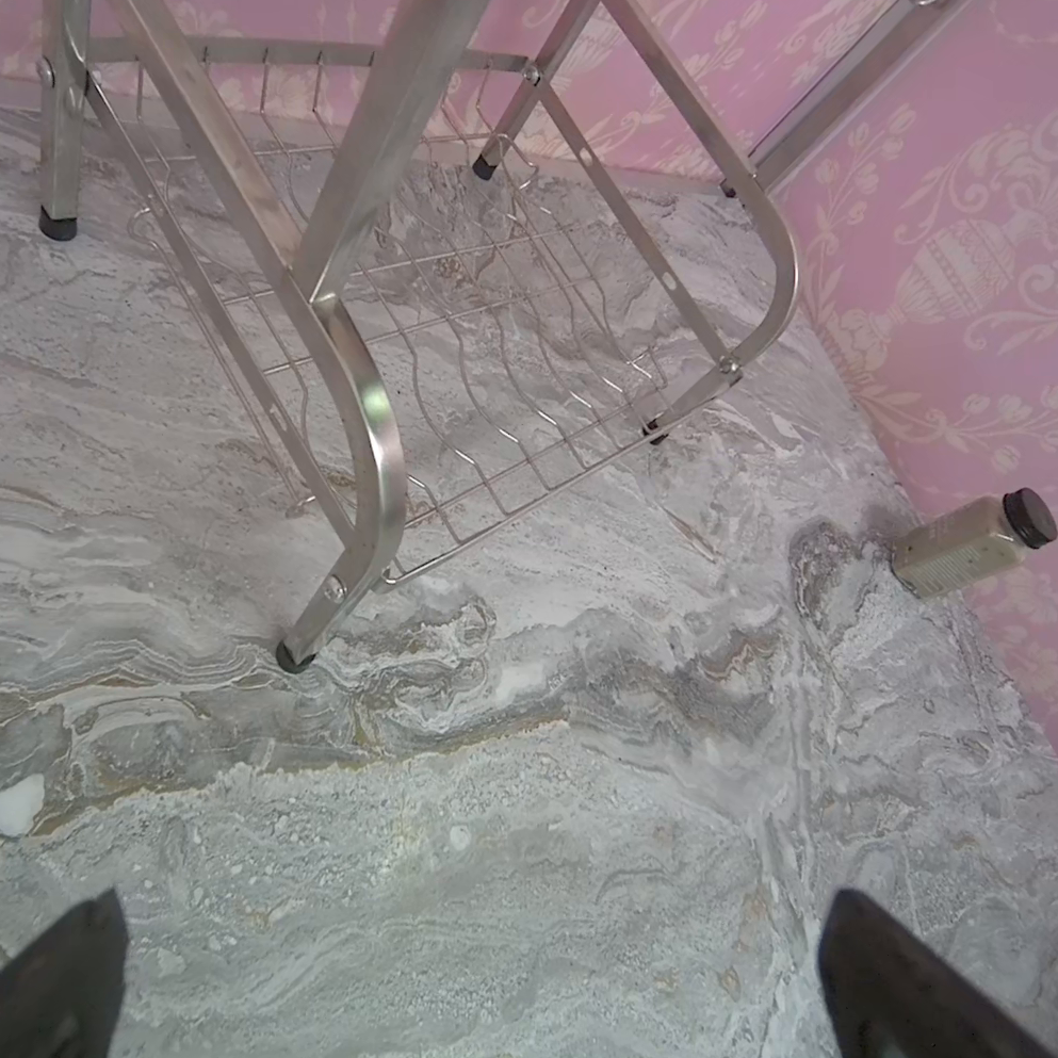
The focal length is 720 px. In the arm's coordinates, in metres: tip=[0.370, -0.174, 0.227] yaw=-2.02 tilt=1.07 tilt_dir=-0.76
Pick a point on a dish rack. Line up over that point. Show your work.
Dish rack: pixel (449, 367)
Spot straight below the gripper: (171, 959)
Gap right in the image ≈ 0.106 m
Gap up in the image ≈ 0.299 m
Image right, in the arm's axes = (cos(yaw), sin(yaw)) = (cos(-2.02), sin(-2.02)) = (-0.434, -0.901)
Image up, in the arm's axes = (-sin(yaw), cos(yaw)) = (0.901, -0.434)
Move = gap right × image right + gap up × image up = 0.106 × (-0.434, -0.901) + 0.299 × (0.901, -0.434) = (0.223, -0.225) m
New position = tip + move = (0.370, -0.174) + (0.223, -0.225) = (0.593, -0.399) m
Distance to move = √(0.223² + (-0.225)²) = 0.317 m
Already lined up (within 0.02 m)? 0.317 ≥ 0.02, so no
